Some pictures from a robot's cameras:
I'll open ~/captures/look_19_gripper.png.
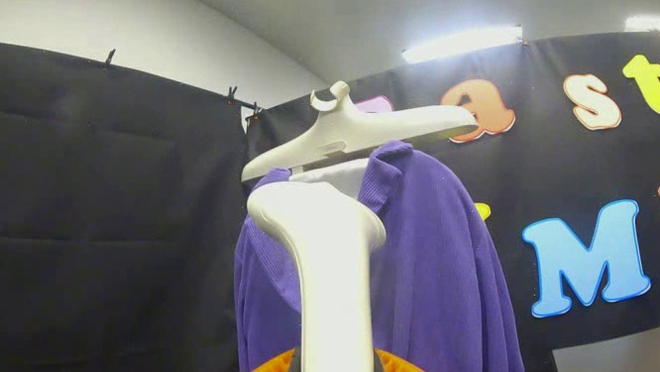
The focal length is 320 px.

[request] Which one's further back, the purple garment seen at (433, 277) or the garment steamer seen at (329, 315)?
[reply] purple garment
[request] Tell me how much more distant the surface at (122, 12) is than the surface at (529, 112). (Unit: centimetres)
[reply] 49.6
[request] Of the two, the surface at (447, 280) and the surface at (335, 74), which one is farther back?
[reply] surface at (335, 74)
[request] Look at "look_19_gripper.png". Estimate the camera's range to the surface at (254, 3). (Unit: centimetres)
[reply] 216.5
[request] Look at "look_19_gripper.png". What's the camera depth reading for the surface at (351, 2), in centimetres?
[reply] 227.1
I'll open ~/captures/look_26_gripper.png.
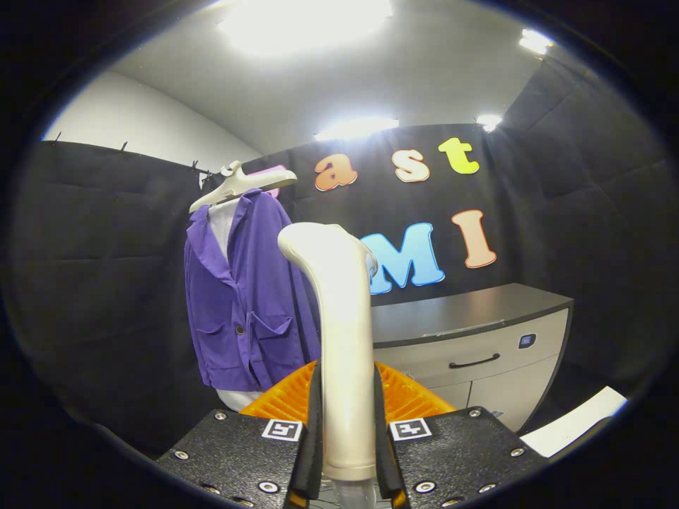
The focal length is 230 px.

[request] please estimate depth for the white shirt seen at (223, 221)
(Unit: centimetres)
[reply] 58.4
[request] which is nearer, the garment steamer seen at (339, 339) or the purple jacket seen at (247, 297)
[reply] garment steamer
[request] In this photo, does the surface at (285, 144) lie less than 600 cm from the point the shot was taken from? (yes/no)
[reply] Yes.
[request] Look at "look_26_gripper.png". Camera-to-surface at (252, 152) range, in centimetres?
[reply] 308.1
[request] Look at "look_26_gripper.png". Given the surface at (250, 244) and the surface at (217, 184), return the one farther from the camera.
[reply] surface at (217, 184)
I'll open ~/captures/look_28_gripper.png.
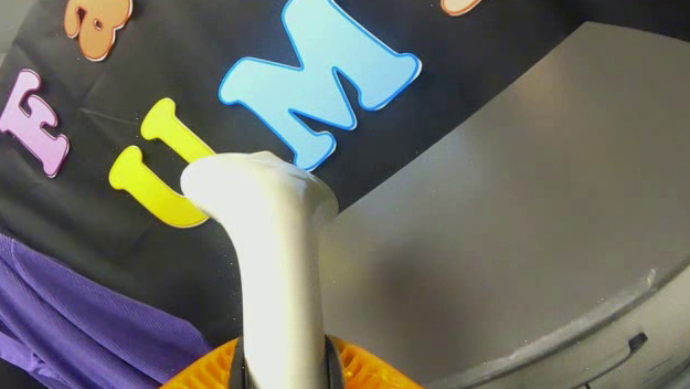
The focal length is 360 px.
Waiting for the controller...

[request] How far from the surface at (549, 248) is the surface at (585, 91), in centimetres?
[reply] 18.8
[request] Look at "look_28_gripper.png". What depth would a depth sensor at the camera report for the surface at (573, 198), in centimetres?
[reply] 22.6
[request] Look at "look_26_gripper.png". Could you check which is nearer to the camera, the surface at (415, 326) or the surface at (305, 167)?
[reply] surface at (415, 326)
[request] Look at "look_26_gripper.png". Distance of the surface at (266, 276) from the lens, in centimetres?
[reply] 52.0
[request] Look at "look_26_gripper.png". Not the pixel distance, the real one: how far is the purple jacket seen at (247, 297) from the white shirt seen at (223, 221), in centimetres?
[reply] 26.3
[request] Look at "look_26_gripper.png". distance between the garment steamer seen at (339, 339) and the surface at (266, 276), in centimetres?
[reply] 43.4
